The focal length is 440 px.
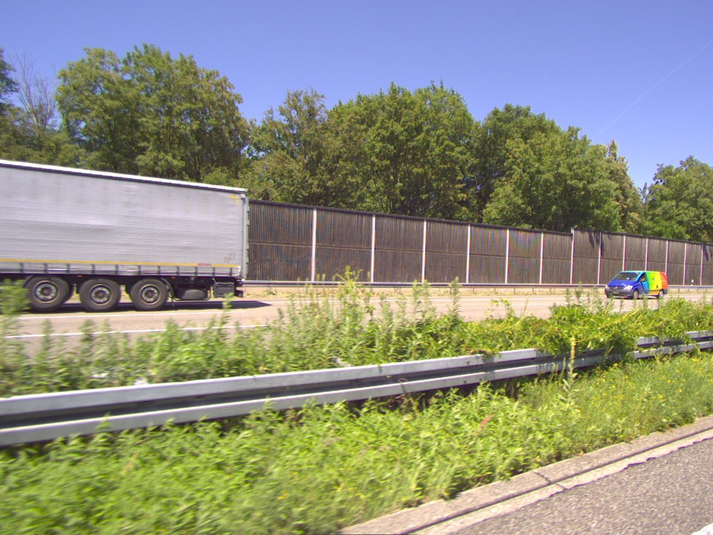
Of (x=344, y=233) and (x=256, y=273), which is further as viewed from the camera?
(x=344, y=233)

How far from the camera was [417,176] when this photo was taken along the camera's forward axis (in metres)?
29.9

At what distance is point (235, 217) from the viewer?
49.9 ft

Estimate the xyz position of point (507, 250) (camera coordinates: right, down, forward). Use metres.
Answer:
(11.69, -1.25, 33.47)

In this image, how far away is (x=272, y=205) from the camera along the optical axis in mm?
15580

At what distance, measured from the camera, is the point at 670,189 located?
48.9m

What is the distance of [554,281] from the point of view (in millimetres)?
33027

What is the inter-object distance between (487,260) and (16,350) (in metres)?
31.9

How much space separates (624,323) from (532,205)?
3365 cm

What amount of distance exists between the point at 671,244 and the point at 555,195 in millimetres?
17888

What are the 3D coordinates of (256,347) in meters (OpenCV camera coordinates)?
(-0.85, 0.66, 3.79)

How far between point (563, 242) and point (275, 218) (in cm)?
2943

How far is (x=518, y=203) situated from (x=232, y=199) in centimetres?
2704

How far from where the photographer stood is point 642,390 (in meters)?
4.52

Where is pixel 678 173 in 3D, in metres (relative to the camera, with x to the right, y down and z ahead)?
(35.90, -10.08, 47.37)

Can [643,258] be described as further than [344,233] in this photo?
Yes

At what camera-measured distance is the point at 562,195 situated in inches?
1538

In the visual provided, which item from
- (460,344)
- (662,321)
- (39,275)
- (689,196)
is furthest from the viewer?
(689,196)

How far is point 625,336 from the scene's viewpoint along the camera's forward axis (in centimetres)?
560

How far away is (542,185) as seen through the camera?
37466mm

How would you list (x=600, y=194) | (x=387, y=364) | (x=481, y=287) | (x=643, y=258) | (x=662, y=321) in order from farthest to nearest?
(x=643, y=258) > (x=600, y=194) > (x=481, y=287) > (x=662, y=321) > (x=387, y=364)

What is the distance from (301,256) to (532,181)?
22011 mm
